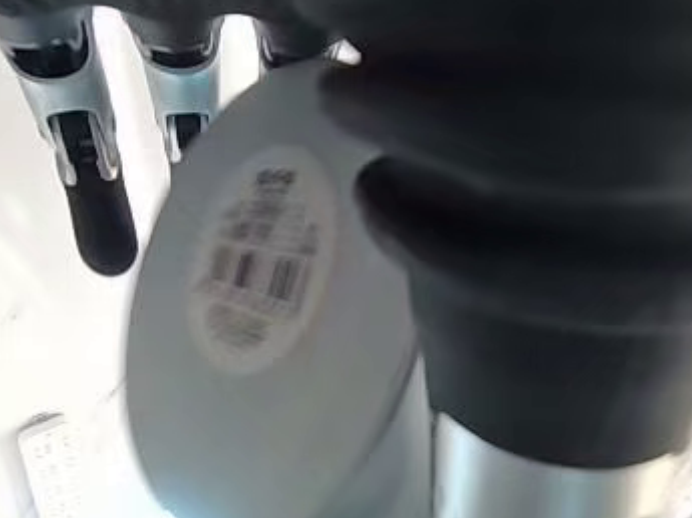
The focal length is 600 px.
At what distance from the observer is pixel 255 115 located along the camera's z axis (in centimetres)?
11.4

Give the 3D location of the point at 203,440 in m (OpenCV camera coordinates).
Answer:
(-0.022, 0.028, 0.094)

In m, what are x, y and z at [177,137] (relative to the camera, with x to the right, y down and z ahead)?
(-0.046, -0.033, 0.164)

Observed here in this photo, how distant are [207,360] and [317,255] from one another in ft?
0.090

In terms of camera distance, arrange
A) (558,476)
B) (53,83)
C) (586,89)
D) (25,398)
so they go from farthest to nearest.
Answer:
1. (25,398)
2. (53,83)
3. (558,476)
4. (586,89)

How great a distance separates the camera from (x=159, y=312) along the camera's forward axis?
11.7 cm

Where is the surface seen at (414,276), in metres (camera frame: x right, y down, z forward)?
(0.007, 0.002, 0.065)

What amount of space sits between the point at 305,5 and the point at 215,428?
65 millimetres

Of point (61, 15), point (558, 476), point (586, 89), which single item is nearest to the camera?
point (586, 89)

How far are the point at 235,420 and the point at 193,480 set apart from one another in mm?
11

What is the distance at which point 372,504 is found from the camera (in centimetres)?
8.6

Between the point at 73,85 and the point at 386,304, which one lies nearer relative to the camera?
the point at 386,304

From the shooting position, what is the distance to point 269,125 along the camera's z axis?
0.360 feet

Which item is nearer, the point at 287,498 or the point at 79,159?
the point at 287,498

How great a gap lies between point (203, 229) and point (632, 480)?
0.265ft

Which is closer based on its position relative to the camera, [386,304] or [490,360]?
[490,360]

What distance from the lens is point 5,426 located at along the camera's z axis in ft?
2.655

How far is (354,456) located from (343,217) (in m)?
0.035

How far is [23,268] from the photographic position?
0.711 metres

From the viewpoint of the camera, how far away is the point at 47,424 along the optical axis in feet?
2.790

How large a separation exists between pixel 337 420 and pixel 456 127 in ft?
0.162

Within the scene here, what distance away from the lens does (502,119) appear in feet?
0.171

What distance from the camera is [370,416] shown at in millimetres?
85
